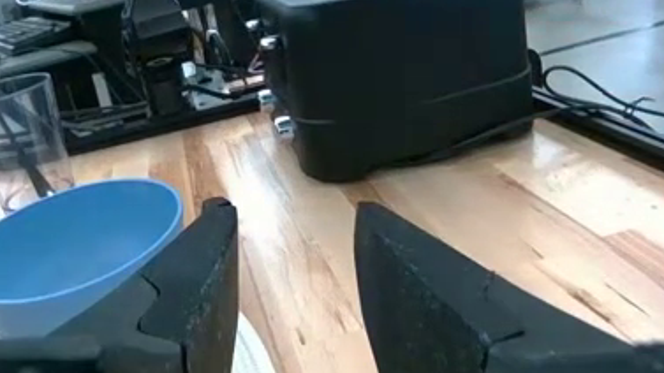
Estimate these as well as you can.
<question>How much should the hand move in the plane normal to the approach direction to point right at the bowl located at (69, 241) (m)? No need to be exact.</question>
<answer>Move the gripper 0.15 m left and 0.18 m down.</answer>
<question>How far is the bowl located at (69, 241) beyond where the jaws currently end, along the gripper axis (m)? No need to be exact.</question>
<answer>0.28 m or so.</answer>
